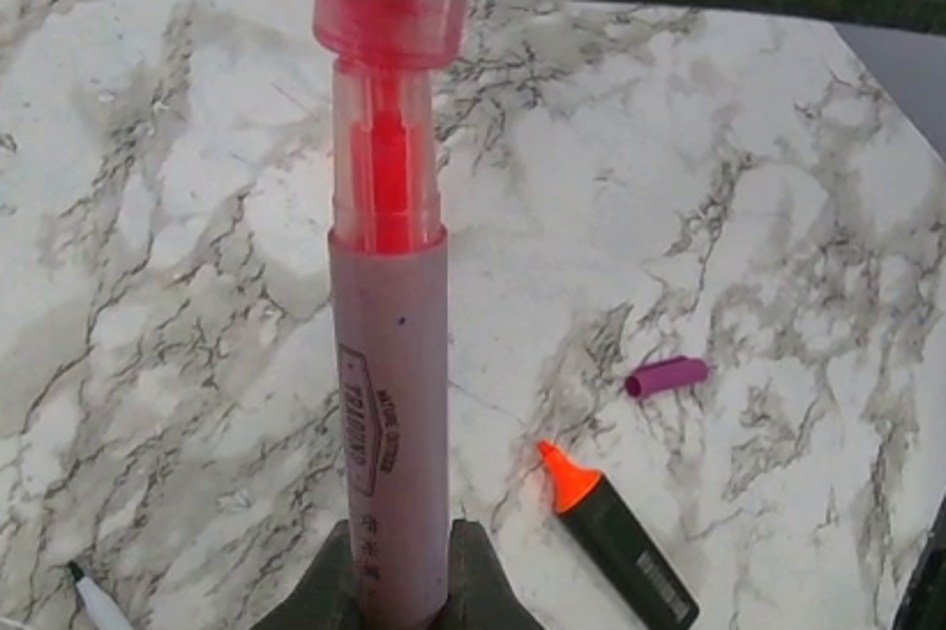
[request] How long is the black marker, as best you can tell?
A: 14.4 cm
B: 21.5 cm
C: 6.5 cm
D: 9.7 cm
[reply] D
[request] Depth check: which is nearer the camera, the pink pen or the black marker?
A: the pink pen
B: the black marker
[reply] A
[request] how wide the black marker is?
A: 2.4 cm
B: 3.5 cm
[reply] A
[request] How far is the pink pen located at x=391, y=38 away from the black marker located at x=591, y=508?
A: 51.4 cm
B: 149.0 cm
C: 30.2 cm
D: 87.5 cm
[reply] C
